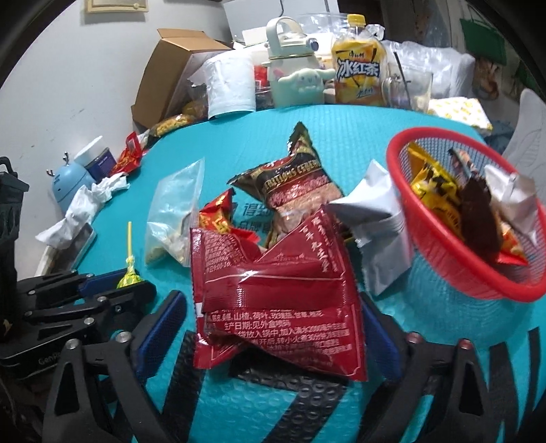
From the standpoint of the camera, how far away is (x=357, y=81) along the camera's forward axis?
0.26 meters

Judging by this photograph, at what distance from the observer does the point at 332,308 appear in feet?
0.31

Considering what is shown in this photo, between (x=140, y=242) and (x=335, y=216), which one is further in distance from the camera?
(x=140, y=242)

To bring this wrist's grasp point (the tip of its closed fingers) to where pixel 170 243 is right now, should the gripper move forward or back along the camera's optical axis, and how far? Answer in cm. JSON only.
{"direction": "forward", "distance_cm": 2.5}

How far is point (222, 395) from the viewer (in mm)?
98

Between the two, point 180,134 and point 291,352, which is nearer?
point 291,352

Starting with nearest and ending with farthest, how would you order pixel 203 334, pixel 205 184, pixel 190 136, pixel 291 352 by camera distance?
1. pixel 291 352
2. pixel 203 334
3. pixel 205 184
4. pixel 190 136

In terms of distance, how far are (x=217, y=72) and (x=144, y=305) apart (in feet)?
1.22

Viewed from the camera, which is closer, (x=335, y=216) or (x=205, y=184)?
(x=335, y=216)

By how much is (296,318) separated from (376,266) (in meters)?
0.06

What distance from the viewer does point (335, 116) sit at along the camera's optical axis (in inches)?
10.30

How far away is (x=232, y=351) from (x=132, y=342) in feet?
0.16

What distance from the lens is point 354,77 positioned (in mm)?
252

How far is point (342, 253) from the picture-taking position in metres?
0.10

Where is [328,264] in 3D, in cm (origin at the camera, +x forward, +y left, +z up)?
(10.1, -3.0, -1.6)

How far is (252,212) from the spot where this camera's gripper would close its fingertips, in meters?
0.09

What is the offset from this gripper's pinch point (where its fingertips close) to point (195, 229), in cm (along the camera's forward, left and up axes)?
(0.3, 4.9, 3.9)

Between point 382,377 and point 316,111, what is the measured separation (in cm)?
33.2

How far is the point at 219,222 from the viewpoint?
15.1 cm

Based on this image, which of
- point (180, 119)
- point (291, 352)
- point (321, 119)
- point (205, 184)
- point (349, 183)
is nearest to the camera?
point (291, 352)

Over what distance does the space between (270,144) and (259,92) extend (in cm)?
16.9

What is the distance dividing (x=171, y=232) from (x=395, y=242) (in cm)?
15.7

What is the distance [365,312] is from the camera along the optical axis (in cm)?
9.1

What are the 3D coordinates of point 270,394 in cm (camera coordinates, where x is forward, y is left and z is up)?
(9.6, -0.1, -9.3)

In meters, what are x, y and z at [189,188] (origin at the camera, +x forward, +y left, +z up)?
(0.166, 0.067, 0.038)

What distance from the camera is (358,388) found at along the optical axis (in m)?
0.09

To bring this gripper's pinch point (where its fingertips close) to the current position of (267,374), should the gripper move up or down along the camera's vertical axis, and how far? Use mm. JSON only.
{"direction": "down", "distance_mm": 47}
